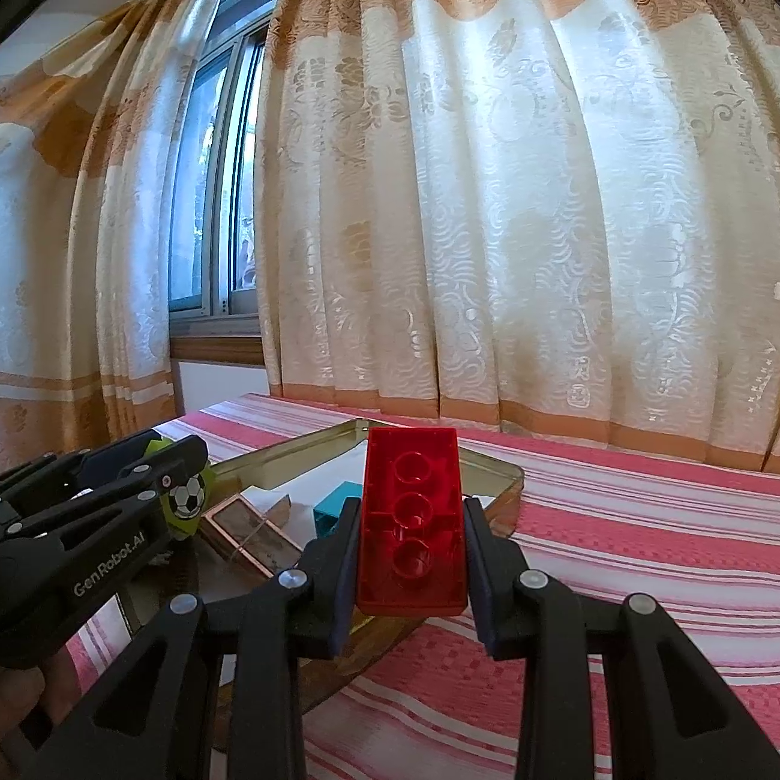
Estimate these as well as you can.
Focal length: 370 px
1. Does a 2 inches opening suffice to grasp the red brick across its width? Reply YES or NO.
YES
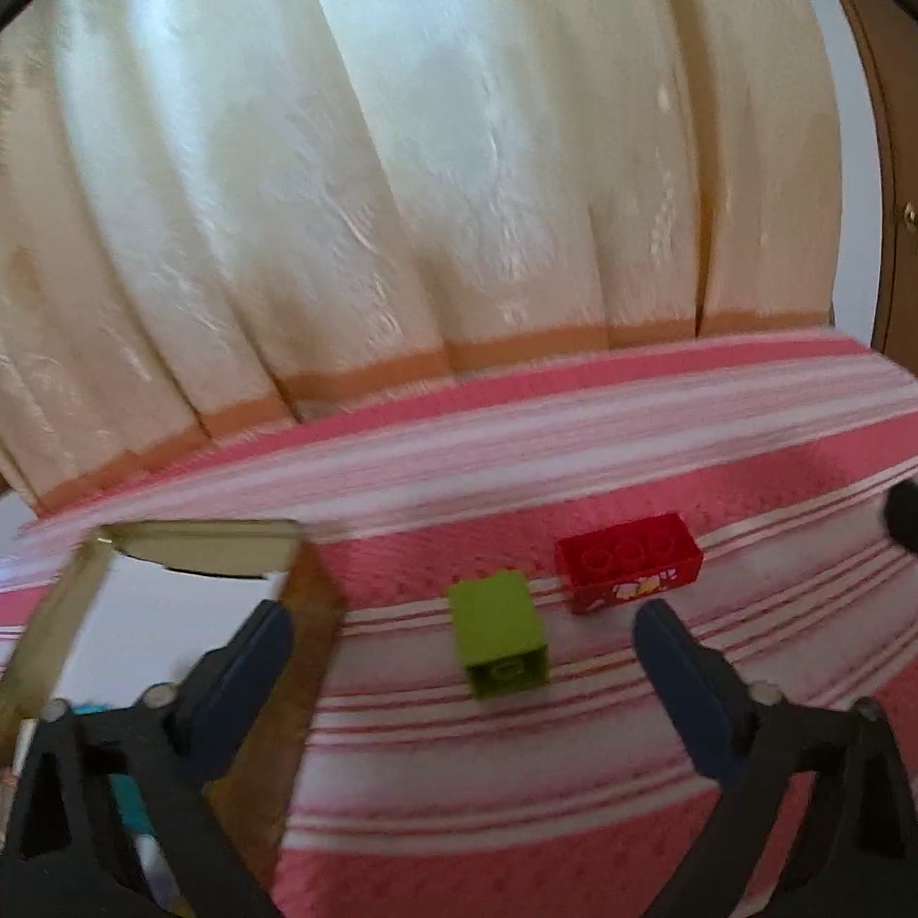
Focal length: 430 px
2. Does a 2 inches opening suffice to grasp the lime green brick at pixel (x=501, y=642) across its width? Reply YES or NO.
YES
